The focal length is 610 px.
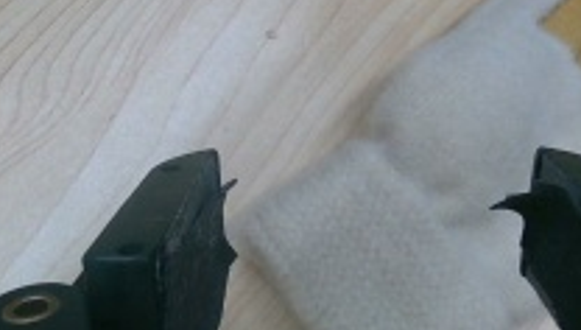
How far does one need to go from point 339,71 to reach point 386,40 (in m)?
0.02

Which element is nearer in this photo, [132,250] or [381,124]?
[132,250]

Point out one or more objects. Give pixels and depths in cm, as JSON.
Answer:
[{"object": "cuff", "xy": [378, 278], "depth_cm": 17.4}]

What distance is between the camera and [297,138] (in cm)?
20.6

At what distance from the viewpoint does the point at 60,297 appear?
0.07 metres

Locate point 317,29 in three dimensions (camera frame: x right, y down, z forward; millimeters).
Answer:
(10, -49, 225)

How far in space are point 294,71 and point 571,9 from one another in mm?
105

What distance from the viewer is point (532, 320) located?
0.19 metres

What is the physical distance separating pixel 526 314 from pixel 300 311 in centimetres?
7.2

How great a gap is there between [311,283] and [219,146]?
2.25 inches

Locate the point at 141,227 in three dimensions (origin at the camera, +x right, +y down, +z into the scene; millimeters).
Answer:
(-20, 8, 82)

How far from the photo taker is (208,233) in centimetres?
9.6

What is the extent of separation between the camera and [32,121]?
20.2 cm

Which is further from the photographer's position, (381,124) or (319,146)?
(319,146)

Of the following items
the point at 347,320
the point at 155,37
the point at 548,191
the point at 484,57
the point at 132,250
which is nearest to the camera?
the point at 132,250

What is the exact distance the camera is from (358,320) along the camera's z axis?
171mm

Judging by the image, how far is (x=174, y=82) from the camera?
211 millimetres

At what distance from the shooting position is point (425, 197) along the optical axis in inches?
7.04
